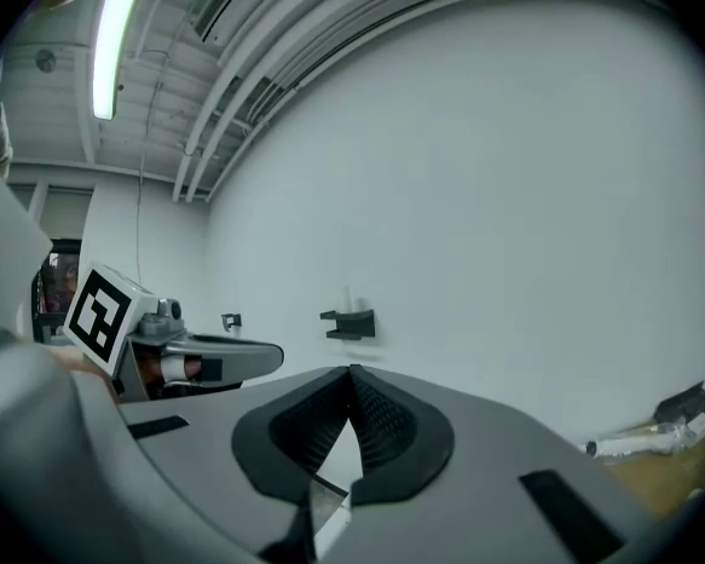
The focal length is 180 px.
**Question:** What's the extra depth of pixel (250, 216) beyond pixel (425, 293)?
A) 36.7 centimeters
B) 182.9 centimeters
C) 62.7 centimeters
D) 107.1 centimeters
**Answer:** C

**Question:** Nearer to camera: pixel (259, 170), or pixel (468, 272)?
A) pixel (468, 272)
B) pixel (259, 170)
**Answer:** A

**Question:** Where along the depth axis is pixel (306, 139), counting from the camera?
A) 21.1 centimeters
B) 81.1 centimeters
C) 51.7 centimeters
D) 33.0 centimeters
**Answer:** B

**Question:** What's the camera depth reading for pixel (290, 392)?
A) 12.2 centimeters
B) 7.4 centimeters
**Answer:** B

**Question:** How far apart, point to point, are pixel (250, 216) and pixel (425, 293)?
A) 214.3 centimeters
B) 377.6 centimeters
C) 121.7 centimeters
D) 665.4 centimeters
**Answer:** C

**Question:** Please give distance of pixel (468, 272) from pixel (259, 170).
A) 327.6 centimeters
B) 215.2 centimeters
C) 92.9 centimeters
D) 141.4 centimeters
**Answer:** D

